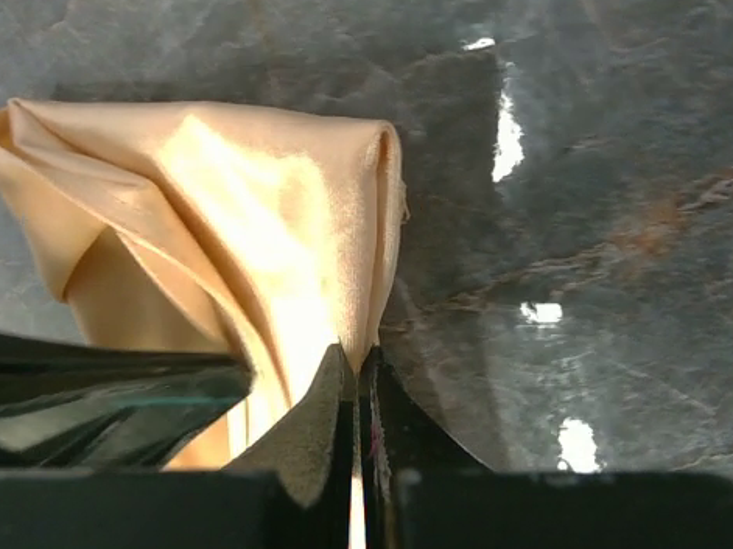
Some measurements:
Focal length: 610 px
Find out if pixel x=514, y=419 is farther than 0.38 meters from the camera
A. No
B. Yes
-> A
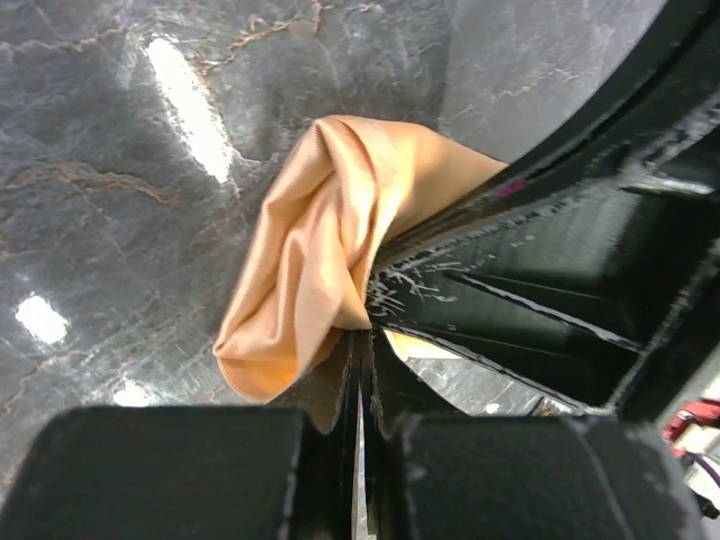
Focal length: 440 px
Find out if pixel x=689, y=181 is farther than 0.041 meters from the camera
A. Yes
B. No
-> A
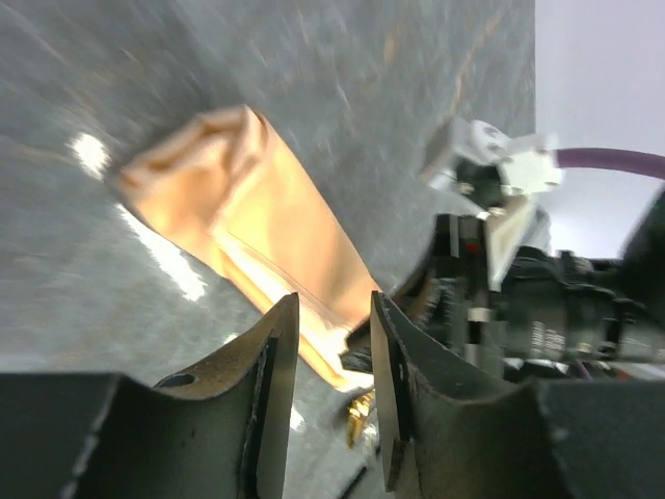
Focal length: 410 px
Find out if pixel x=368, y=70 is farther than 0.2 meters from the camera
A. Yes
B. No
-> A
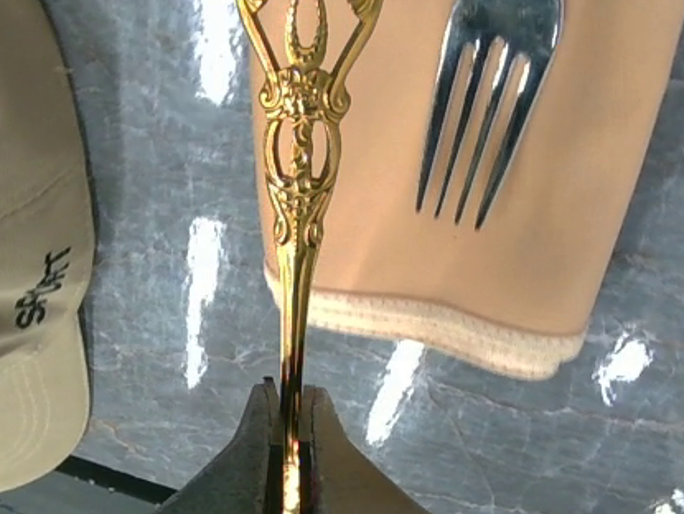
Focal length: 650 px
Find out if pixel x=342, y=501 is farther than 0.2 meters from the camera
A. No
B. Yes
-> A
